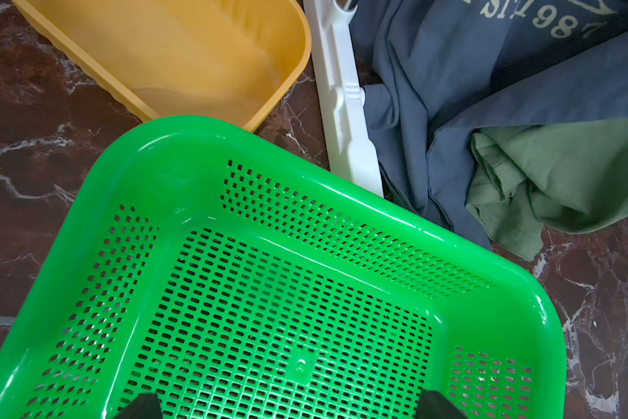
Suppose another picture is butted against this photo's right edge. Is the yellow tub near 184,50 nearer that shared border than the opposite edge?
(A) yes
(B) no
B

Turning the image 90 degrees counterclockwise, in which half would the yellow tub near 184,50 land, bottom or top?
(A) bottom
(B) top
A

